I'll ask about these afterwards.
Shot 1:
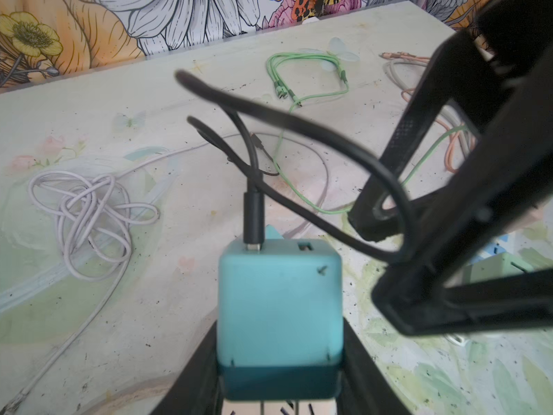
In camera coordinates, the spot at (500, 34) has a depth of 2.8 in.
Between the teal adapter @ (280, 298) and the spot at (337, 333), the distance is 0.8 in.
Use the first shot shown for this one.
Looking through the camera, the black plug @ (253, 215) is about 3.1 in away.
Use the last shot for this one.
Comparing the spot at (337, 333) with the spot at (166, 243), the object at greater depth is the spot at (166, 243).
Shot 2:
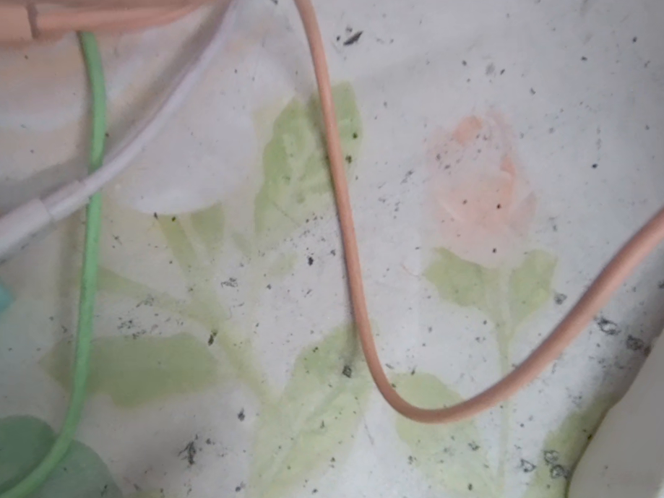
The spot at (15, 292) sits 4.4 in from the camera.
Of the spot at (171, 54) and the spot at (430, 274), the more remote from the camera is the spot at (430, 274).
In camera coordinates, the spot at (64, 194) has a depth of 4.3 in.
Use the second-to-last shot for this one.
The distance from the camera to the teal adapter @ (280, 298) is 2.9 in.
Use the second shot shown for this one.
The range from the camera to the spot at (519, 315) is 7.1 in.
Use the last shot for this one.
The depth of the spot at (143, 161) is 5.2 in.
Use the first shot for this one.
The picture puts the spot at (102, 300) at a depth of 8.8 in.
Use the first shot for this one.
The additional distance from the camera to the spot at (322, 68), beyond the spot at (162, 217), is 5.9 in.
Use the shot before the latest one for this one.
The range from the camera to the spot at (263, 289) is 2.9 in.
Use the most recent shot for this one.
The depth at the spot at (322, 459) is 5.6 in.
